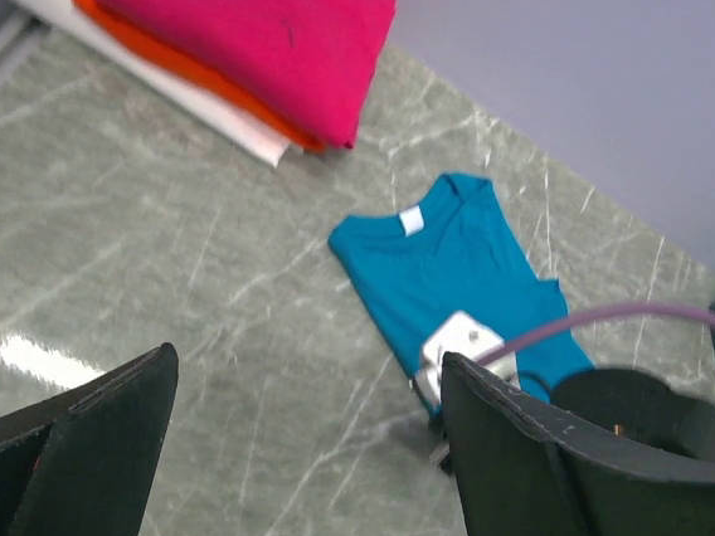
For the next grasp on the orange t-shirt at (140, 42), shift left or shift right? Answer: To grasp the orange t-shirt at (140, 42), the jaws have to slide left.
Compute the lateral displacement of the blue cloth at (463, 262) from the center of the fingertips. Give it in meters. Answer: The horizontal offset in the image from the tool tip to the blue cloth at (463, 262) is 0.148 m to the right.
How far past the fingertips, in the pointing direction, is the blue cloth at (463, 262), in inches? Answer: Depth-wise, along the approach, the blue cloth at (463, 262) lies in front of the fingers by 11.3 in.
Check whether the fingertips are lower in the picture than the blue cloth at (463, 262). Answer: Yes.
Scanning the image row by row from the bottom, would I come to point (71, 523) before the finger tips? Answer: Yes.
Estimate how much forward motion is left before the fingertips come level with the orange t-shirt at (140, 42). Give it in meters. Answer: Along the tool axis, the orange t-shirt at (140, 42) sits beyond the tool tip by 0.336 m.
